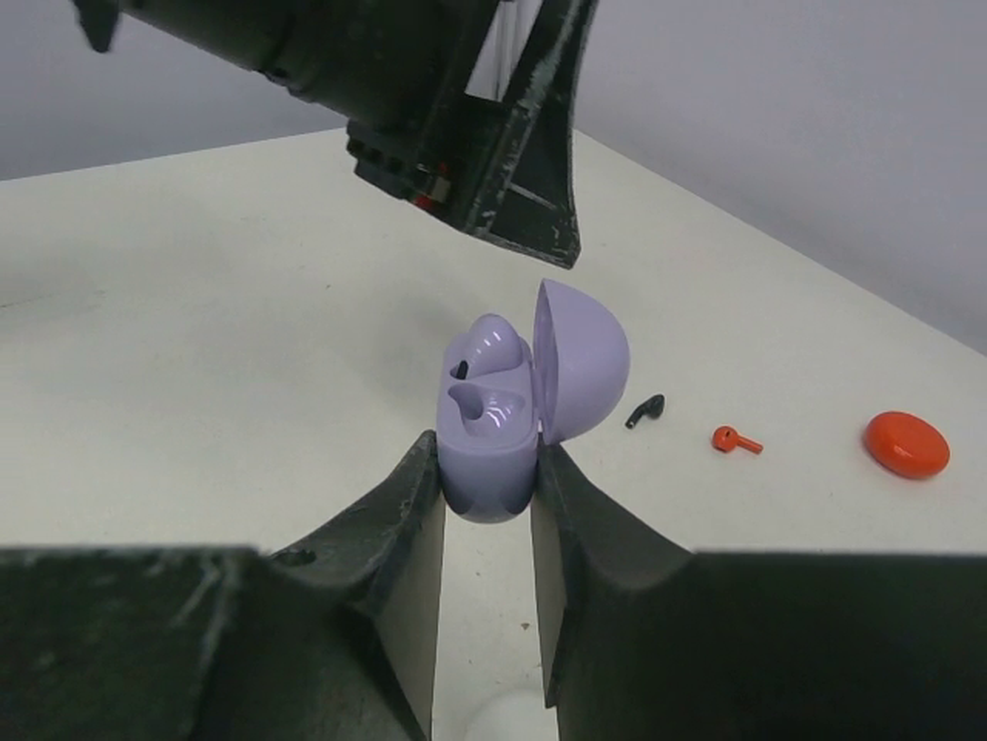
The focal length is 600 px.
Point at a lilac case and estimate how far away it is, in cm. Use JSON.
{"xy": [560, 389], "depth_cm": 10.8}
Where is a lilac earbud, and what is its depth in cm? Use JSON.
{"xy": [491, 348], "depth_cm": 13.0}
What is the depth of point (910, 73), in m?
0.482
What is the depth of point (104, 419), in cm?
35.3
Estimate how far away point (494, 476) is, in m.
0.114
